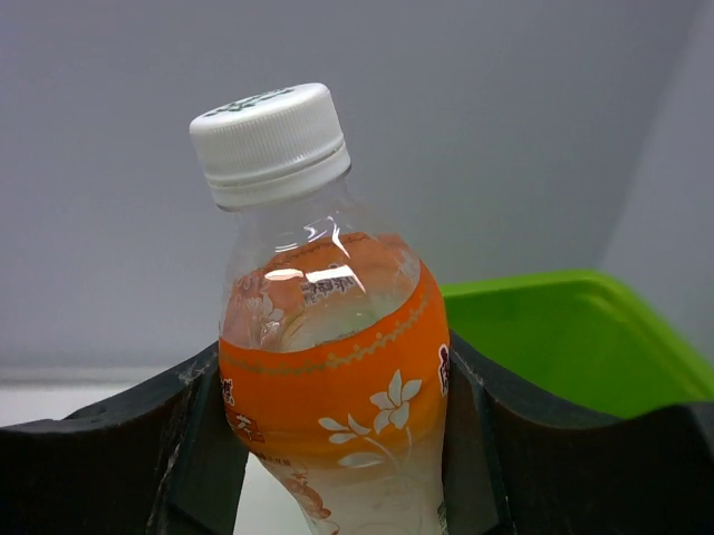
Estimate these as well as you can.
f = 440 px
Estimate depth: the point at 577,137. 21.9 inches.
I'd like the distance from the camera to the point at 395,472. 4.1 inches.
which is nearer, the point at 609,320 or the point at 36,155 The point at 609,320.
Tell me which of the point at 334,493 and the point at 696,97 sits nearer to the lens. The point at 334,493.
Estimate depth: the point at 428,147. 22.2 inches.
